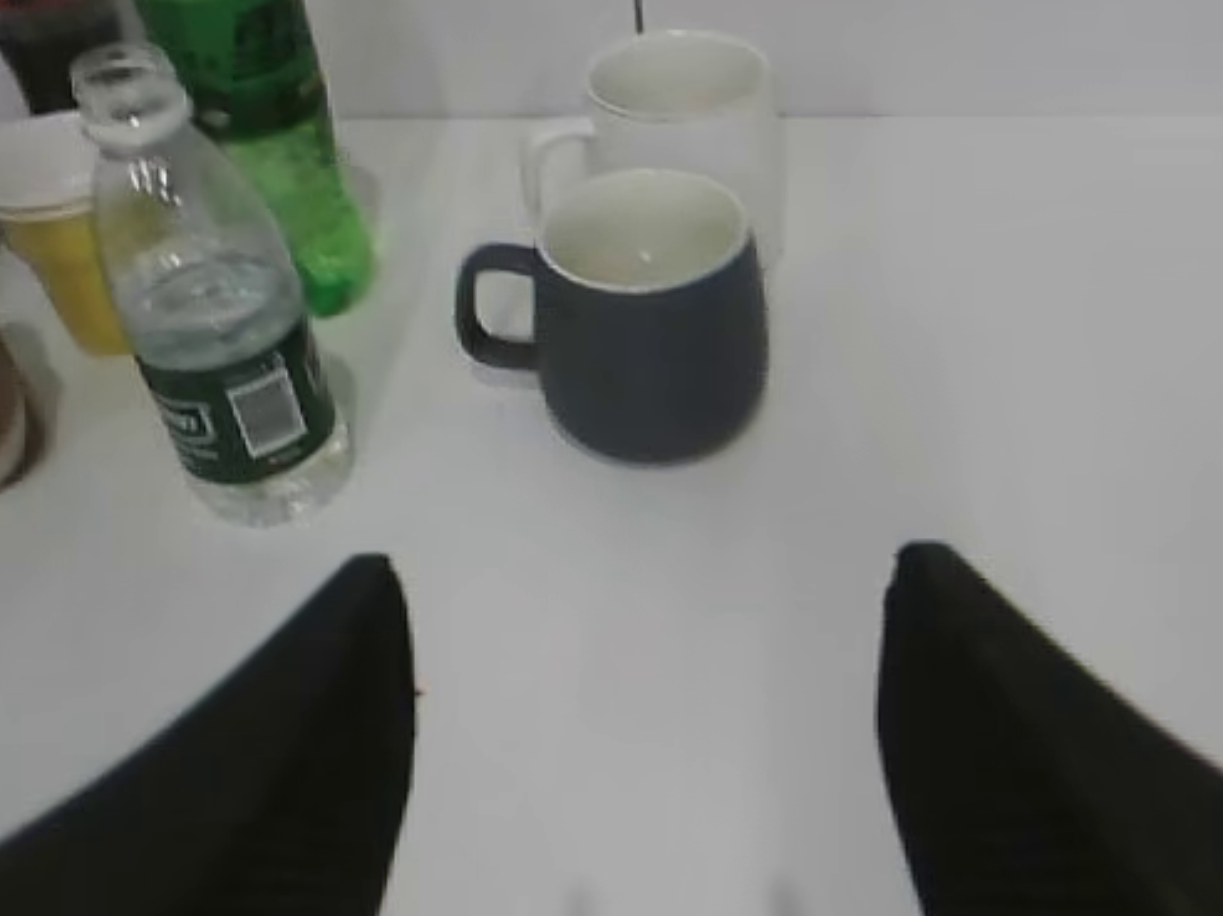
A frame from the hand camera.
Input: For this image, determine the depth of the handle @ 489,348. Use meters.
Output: Roughly 0.476 meters.
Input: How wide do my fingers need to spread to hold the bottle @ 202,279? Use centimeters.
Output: Close to 5.3 centimeters.
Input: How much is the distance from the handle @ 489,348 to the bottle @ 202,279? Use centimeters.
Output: That's roughly 12.5 centimeters.
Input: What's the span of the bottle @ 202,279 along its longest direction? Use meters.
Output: close to 0.166 meters
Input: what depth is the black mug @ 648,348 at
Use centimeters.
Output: About 41.3 centimeters from the camera.
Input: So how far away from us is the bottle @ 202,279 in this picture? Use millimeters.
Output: 378 millimeters, roughly.
